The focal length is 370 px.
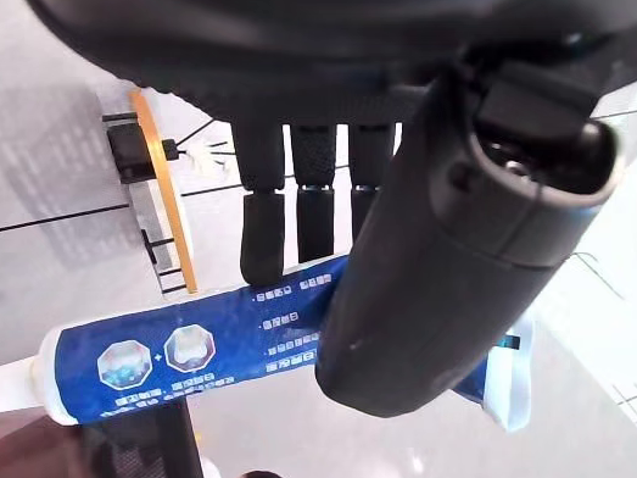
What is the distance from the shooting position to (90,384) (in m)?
0.111

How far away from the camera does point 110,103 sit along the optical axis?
1.392 ft

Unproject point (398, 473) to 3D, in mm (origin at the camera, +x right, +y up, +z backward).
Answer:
(241, -698, -1072)

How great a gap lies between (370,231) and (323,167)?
7.0cm

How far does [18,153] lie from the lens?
1.378ft

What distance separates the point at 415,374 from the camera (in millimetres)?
70

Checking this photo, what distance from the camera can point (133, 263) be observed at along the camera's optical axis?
2.009ft

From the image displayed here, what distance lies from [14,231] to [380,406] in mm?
564

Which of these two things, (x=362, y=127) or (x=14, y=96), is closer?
(x=362, y=127)

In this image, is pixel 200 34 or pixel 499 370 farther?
pixel 499 370

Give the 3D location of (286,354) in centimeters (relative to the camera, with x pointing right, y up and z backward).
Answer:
(-1.0, -3.6, -11.6)

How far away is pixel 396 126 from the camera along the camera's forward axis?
122 millimetres

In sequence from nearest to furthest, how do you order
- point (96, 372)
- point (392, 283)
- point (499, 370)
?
point (392, 283)
point (499, 370)
point (96, 372)

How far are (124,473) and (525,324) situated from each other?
42.3cm

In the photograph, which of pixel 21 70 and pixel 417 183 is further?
pixel 21 70

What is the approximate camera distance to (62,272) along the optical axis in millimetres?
561

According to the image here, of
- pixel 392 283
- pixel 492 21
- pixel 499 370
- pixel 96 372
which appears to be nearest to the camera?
pixel 492 21

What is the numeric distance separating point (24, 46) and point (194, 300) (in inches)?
15.24

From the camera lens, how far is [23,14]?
1.116 feet

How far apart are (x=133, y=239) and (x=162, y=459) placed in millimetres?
328

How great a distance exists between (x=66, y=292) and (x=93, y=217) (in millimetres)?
155

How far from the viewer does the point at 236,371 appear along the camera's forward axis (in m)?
0.115

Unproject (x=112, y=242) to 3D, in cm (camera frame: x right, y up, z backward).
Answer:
(-30.3, -0.5, -56.2)
